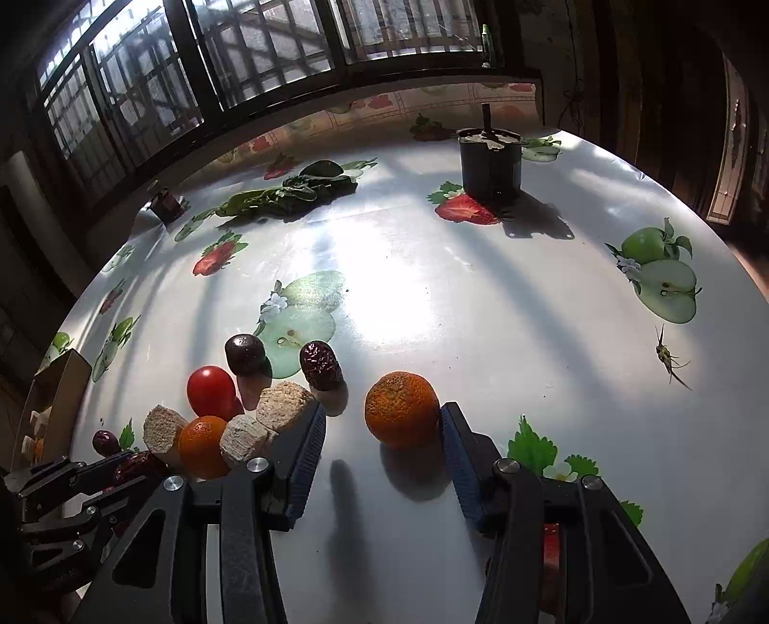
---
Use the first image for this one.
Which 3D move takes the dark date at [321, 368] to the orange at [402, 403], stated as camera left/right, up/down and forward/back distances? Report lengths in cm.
Right 3.6 cm / down 0.9 cm / back 3.2 cm
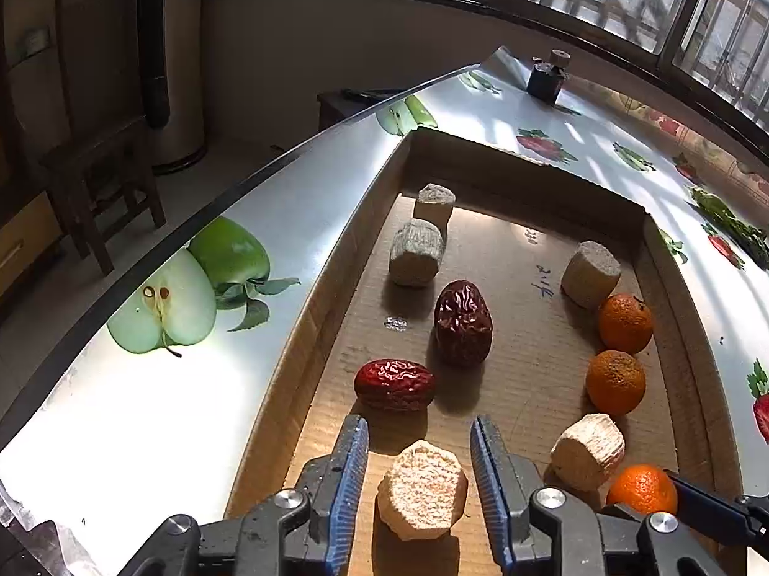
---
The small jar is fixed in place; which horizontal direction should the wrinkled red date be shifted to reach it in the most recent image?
Right
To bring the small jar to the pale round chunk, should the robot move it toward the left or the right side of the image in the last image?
Left
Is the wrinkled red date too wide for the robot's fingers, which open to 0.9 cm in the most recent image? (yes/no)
Yes
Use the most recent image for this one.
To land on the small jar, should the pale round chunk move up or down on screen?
Up
